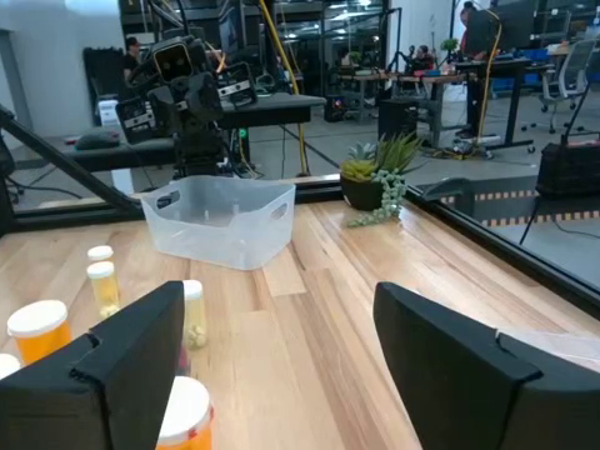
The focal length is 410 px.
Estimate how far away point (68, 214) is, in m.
0.743
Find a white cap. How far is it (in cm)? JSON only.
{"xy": [41, 316], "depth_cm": 34.1}
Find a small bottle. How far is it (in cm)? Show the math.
Position in the image: (194, 336)
Opposite edges: (194, 280), (195, 349)
Apparent span = √((195 − 194)² + (349 − 280)²) = 69 px
True span ≈ 6.9 cm
Distance from the camera = focal length × true span ÷ apparent span = 410 × 6.9 ÷ 69 = 41.0 cm
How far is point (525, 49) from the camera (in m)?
3.610
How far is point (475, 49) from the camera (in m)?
3.564
